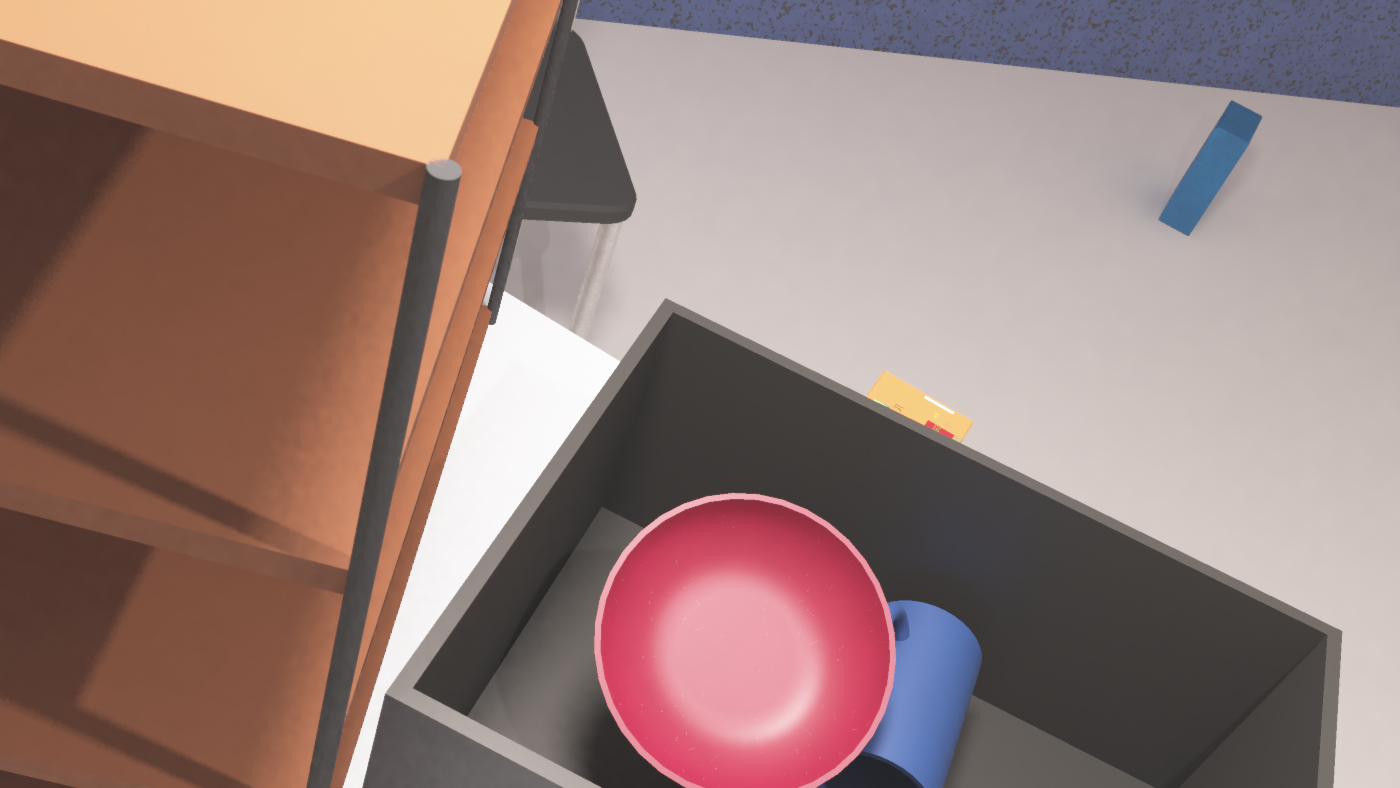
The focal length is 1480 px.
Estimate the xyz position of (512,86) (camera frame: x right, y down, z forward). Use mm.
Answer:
(-82, -134, 647)

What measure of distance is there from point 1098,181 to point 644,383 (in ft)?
8.342

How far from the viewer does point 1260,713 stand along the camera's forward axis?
0.813 meters

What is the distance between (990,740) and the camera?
0.879m

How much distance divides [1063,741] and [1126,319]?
2.070 m

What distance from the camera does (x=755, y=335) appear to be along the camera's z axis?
8.204 ft

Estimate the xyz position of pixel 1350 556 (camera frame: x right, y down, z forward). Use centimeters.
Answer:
(111.1, 27.8, 253.5)

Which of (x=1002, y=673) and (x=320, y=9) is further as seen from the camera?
(x=1002, y=673)

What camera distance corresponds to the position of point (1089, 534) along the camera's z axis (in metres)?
0.794

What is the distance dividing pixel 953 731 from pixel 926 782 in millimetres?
45

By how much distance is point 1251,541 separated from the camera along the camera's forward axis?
2.489 metres

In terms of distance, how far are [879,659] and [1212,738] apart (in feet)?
0.747

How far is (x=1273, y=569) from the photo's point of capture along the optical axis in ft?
8.055

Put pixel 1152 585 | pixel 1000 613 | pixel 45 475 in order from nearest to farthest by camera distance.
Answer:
pixel 45 475 < pixel 1152 585 < pixel 1000 613

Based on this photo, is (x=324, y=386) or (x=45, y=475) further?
(x=324, y=386)

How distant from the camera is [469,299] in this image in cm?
77.4

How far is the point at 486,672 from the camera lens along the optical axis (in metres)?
0.781
